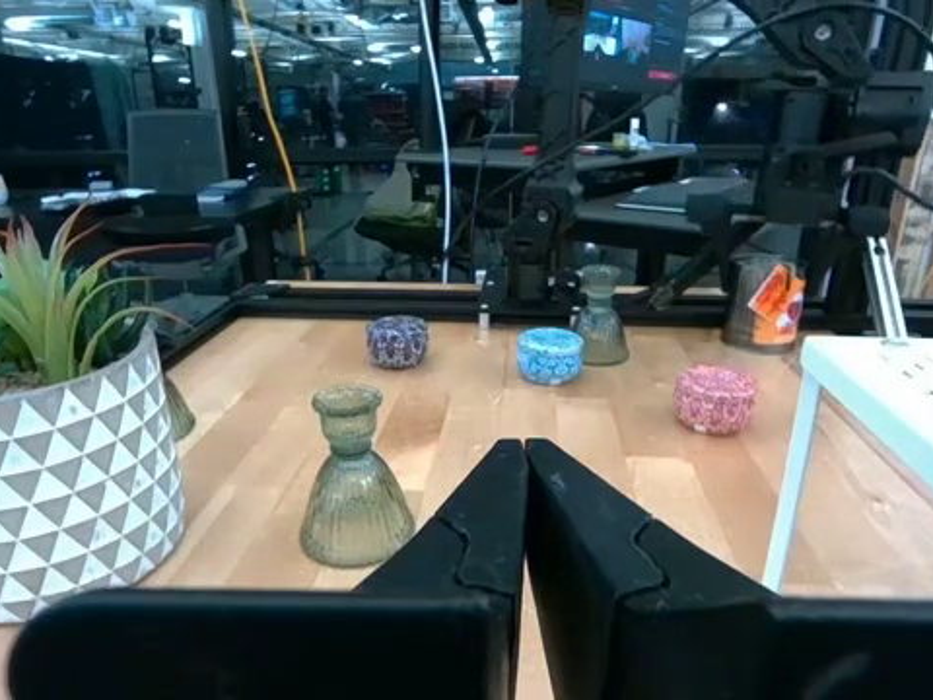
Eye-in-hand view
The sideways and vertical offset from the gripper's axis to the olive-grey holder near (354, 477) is 7.1 centimetres left and 12.9 centimetres down.
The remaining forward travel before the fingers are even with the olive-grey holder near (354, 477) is 21.4 centimetres.
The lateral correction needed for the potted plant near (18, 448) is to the left.
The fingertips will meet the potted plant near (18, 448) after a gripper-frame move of 21.4 centimetres left, 8.2 centimetres down and 15.8 centimetres forward.
